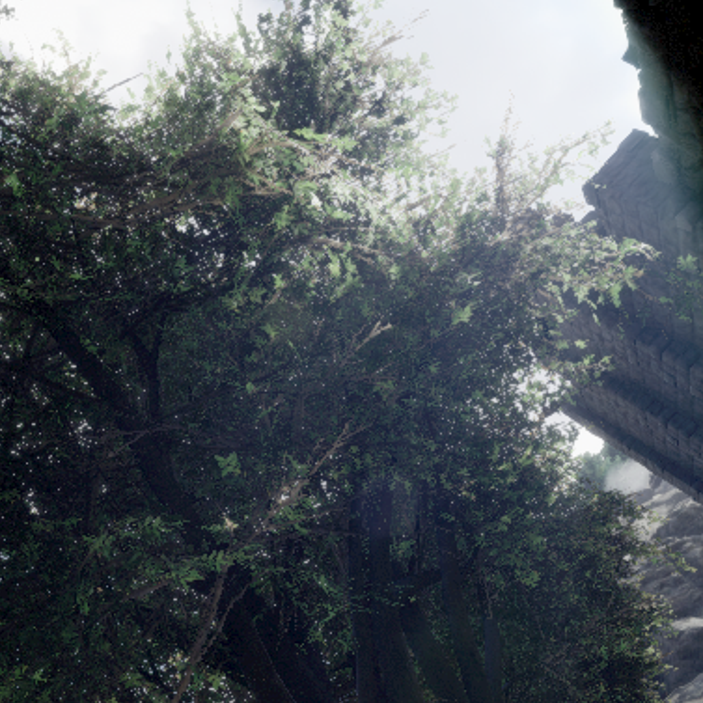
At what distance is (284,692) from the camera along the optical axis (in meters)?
3.50

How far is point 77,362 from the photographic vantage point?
9.78 ft

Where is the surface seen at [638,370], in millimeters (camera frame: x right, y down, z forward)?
(7826, 601, 16641)

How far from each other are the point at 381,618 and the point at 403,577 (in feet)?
4.18

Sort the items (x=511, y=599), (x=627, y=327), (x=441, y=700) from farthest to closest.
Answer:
(x=627, y=327), (x=511, y=599), (x=441, y=700)

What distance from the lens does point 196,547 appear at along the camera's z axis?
3.21m

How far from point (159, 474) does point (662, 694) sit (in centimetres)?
3279

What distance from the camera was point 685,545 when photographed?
32757 millimetres

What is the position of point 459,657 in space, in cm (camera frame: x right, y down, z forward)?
(101, 289, 542)

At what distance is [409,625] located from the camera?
5385 millimetres

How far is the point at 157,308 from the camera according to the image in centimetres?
311

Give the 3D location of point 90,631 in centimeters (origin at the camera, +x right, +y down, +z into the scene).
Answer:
(-104, 112, 225)

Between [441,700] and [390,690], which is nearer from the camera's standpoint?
[390,690]

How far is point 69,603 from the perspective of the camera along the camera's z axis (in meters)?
2.56

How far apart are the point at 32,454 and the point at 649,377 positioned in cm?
1666

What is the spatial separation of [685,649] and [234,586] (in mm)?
31398

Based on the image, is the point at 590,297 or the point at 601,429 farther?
the point at 601,429

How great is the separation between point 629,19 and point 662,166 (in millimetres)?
2518

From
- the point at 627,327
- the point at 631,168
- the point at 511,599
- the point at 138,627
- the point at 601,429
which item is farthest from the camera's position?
the point at 601,429

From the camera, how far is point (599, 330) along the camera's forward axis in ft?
50.3

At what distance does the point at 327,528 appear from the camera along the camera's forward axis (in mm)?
4119

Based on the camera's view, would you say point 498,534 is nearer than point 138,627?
No

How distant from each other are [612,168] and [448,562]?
8051 millimetres
